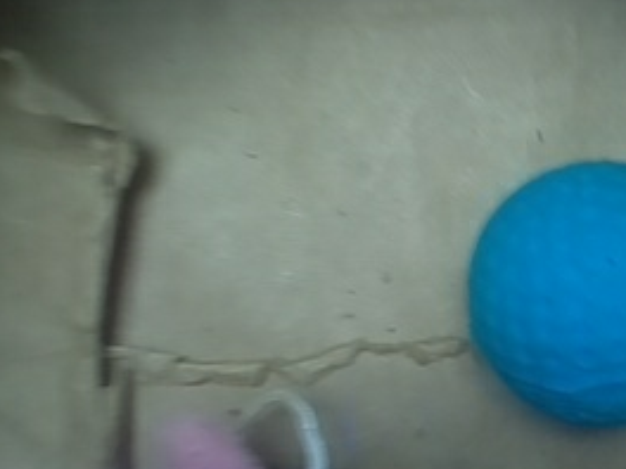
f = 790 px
Where along the depth axis is the blue ball seen at column 605, row 290, counting from the camera?
Around 0.104 m
What's the depth of the surface at column 79, row 219 in this frame?
Around 0.139 m
Can you measure the surface at column 252, row 320 to the blue ball seen at column 605, row 290?
Around 0.063 m
please estimate depth for the surface at column 624, row 176
Around 0.111 m
How far off is the surface at column 27, row 332 from whoever took this picture?
Around 0.141 m
What distance is the surface at column 252, row 320 from the camera at?
Around 0.140 m
I'm wondering how far the surface at column 314, row 20 is from the surface at column 79, row 219.
Around 0.053 m
the depth at the surface at column 314, row 20?
Around 0.140 m
